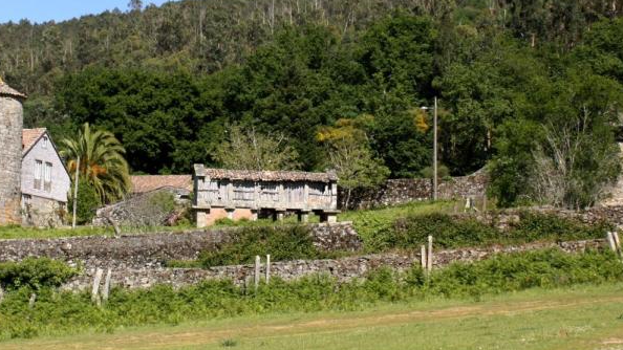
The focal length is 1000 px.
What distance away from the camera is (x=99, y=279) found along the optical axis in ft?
115

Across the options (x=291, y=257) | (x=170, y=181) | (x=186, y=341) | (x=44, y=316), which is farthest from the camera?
(x=170, y=181)

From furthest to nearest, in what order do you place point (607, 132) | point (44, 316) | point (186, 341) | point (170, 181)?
point (170, 181) → point (607, 132) → point (44, 316) → point (186, 341)

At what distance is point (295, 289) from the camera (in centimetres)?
3450

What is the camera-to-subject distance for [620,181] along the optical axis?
49.1m

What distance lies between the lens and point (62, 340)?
29.4m

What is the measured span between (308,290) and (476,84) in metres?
40.2

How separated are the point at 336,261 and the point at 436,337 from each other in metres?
11.9

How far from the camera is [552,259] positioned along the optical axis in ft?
116

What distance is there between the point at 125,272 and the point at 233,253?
5168 millimetres

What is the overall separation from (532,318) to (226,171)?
1030 inches

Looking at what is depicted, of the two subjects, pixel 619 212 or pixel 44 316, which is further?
pixel 619 212

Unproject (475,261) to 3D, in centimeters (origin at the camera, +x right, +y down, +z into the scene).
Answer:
(579, 305, 3623)

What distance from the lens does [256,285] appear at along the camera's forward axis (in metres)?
34.7

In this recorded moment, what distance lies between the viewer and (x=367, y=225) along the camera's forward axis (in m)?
42.7

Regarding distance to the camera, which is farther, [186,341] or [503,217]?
[503,217]

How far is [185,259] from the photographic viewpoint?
1617 inches

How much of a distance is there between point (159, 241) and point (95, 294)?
7.64 m

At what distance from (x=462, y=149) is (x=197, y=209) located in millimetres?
28779

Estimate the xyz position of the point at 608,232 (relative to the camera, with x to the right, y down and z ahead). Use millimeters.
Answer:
(10641, 2029, 36994)

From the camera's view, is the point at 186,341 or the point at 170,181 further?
the point at 170,181

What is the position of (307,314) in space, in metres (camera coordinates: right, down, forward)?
(-0.13, 4.39, 31.83)

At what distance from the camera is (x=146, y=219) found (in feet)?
175
